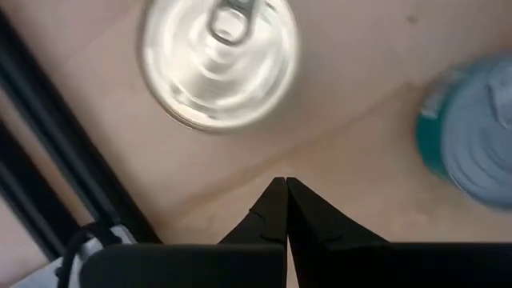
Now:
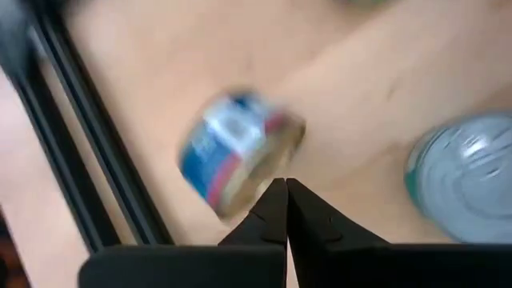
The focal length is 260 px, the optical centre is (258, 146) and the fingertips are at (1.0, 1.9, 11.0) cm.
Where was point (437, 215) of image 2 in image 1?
[457, 169]
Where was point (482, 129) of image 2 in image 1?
out of view
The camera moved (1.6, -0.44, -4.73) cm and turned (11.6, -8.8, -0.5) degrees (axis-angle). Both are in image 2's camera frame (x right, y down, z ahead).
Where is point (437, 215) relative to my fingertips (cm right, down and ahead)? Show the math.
Same point in image 1: (457, 169)
Lens distortion: small
With the camera's turn undone = (457, 169) rotated by (-11.6, 8.8, 0.5) degrees = (540, 234)
Disparity in x = 540 - 437 = 103 px
Pixels from centre = 540 - 258 = 282 px
Depth = (focal length * move right - pixels from centre * move ahead) / disparity = (260 * 1.6 - 282 * (-4.73)) / 103 = (416 - (-1333.86)) / 103 = 1749.86 / 103 = 17.0 cm
Right of the camera ≈ 11.9 cm
Down from the camera ≈ 4.6 cm
Offset = (right, down, depth) - fingertips = (11.9, 4.6, 17.0) - (1.0, 1.9, 11.0) = (10.9, 2.7, 6.0) cm
Between the fingers? no
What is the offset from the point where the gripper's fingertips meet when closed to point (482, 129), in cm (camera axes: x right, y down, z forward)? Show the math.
Same point in image 1: out of view, so can't triangulate
Depth ≈ 16.2 cm
Right of the camera ≈ 14.2 cm
Down from the camera ≈ -1.1 cm
Offset = (right, down, depth) - fingertips = (14.2, -1.1, 16.2) - (1.0, 1.9, 11.0) = (13.2, -3.0, 5.2) cm
Between the fingers? no
